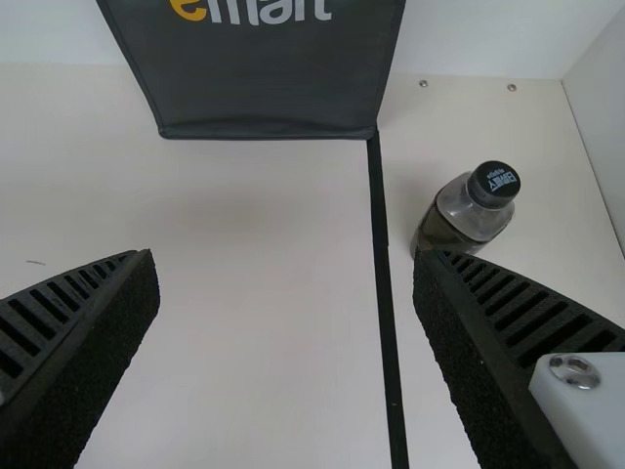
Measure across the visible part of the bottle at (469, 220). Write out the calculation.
True span ≈ 6.6 cm
Endpoints: (440, 190), (490, 241)
Span in the image = √((490 - 440)² + (241 - 190)²) = 71 px
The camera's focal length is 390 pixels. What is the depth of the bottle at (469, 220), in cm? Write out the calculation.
Distance from the camera = focal length × true span / span in the image = 390 × 6.6 / 71 = 36.3 cm
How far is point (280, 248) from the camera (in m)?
0.464
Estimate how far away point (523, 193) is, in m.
0.512
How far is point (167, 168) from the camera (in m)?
0.505
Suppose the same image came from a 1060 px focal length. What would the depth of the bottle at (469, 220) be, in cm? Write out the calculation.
Distance from the camera = focal length × true span / span in the image = 1060 × 6.6 / 71 = 98.5 cm
